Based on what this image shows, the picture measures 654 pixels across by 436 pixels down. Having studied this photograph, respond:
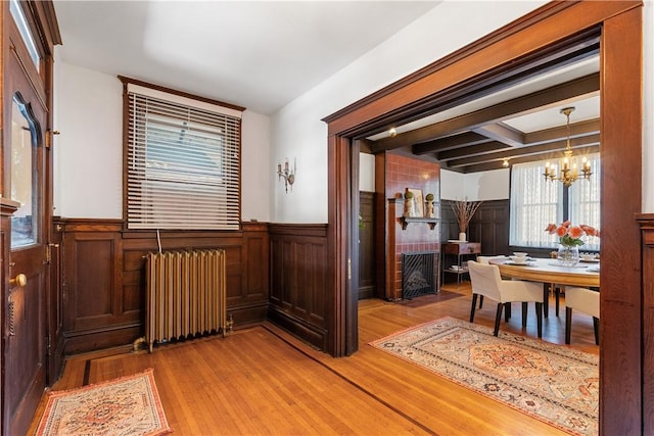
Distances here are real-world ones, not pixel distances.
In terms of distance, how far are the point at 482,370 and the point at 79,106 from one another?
4319 millimetres

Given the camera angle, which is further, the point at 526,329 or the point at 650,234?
the point at 526,329

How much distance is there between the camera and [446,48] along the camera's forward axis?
6.59 ft

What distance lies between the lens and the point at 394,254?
5.24m

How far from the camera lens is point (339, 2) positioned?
2.03 meters

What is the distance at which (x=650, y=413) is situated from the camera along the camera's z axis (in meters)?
1.21

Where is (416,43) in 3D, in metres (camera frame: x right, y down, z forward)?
(0.63, -1.24, 2.21)

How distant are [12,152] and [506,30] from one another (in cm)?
264

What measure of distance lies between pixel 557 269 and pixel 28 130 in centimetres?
468

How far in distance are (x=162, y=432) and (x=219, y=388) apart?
1.73 ft

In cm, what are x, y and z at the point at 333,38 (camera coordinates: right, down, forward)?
(5, -140, 243)

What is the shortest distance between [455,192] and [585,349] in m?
4.56

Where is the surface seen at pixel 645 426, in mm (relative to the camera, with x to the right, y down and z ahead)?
(1244, 815, 1219)

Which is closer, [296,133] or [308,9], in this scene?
[308,9]

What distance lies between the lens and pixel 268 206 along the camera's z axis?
13.5 feet

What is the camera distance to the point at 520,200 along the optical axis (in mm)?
6484

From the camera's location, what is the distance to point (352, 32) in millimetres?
2350

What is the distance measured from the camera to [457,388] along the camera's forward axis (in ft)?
7.66

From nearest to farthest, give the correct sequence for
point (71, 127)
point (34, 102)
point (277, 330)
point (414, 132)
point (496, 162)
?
1. point (34, 102)
2. point (71, 127)
3. point (277, 330)
4. point (414, 132)
5. point (496, 162)

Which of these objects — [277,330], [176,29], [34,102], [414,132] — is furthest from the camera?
[414,132]

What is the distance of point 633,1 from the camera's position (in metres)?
1.27

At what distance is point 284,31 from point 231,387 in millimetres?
2692

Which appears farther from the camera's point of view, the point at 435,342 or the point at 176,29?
the point at 435,342
